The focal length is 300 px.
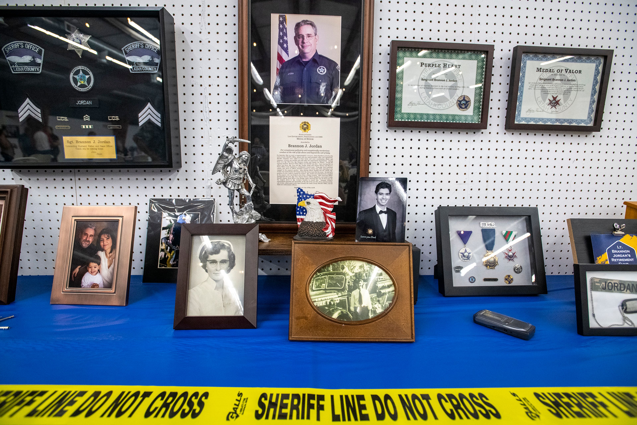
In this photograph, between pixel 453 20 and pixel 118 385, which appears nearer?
pixel 118 385

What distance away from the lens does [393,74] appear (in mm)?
1219

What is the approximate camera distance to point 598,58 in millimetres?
1270

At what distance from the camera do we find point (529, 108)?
1280 mm

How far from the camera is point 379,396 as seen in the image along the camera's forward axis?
632 mm

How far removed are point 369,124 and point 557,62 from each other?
84 centimetres

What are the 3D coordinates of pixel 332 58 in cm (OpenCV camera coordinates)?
(5, -62, 120)

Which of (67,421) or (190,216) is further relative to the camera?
(190,216)

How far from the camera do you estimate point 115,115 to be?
47.0 inches

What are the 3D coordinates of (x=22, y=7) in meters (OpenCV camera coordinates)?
(-1.11, -0.77, 1.12)

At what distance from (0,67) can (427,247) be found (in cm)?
188

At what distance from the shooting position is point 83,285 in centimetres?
106

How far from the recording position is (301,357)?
30.1 inches

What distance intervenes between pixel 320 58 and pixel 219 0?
0.46 metres

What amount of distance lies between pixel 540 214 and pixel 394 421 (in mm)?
1235

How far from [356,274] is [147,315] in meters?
0.69

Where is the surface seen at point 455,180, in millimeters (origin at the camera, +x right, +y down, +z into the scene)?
(609, -143, 1332)

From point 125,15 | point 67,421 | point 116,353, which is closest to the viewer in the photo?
point 67,421

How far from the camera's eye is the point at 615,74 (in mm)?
1306

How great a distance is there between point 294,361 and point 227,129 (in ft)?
3.08

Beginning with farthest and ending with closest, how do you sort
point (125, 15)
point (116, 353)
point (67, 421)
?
point (125, 15), point (116, 353), point (67, 421)

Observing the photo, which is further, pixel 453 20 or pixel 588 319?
pixel 453 20

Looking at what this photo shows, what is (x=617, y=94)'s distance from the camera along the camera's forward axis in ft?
4.32
